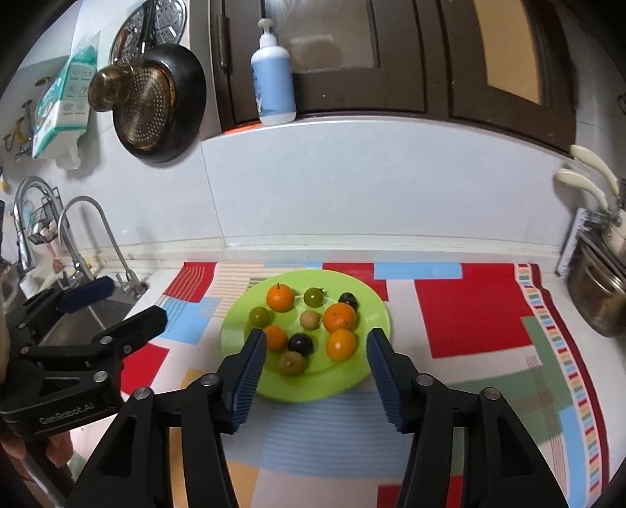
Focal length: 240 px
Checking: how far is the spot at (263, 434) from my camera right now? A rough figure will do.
Roughly 20 centimeters
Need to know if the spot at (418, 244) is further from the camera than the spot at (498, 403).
Yes
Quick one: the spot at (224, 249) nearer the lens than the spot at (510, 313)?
No
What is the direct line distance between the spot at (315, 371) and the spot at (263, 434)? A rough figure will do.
Roughly 9 centimeters
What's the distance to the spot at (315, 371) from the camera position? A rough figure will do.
Roughly 25 centimeters
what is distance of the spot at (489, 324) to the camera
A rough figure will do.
Roughly 28 centimeters
